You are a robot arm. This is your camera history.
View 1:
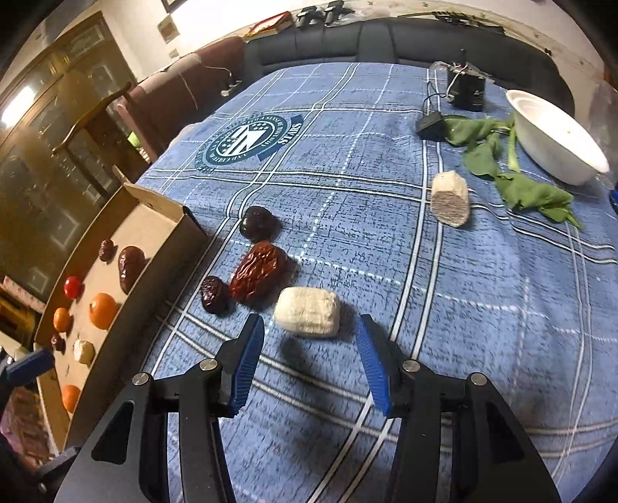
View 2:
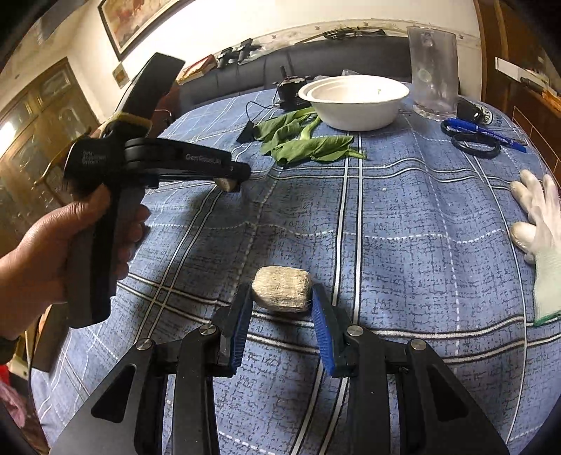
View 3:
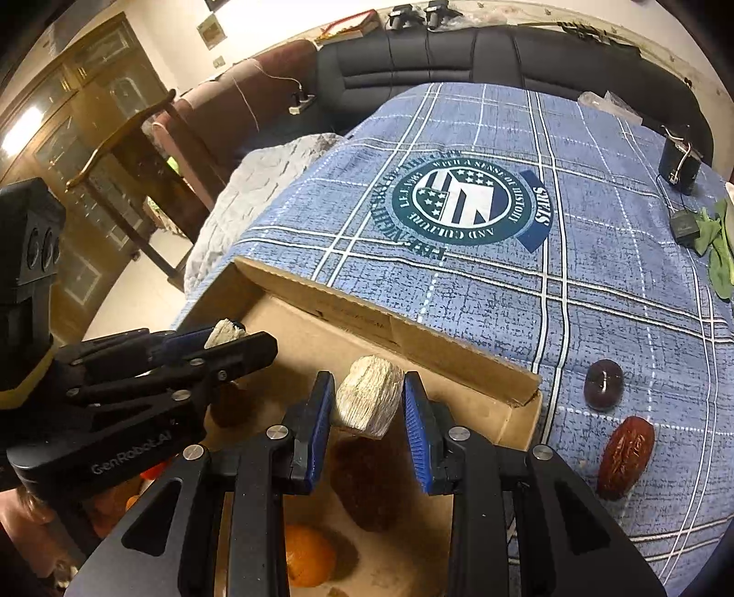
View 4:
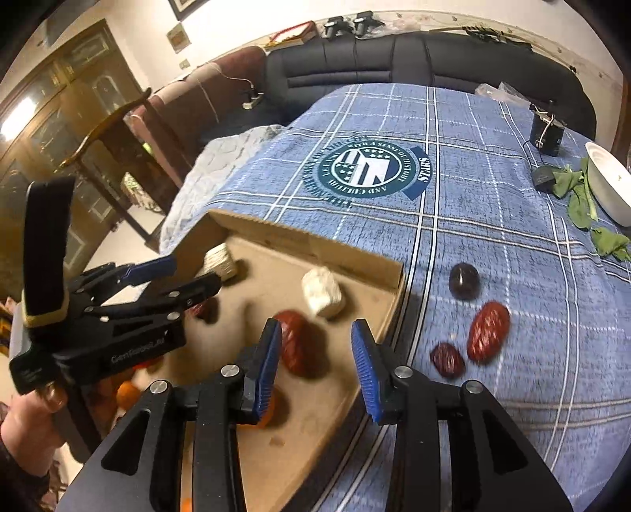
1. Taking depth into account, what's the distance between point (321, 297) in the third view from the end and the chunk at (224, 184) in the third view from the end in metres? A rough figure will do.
~0.16 metres
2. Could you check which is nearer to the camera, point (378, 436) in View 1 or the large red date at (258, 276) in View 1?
Point (378, 436) in View 1
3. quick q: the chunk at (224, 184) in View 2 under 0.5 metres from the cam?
Yes
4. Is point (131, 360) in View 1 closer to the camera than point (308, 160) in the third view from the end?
Yes
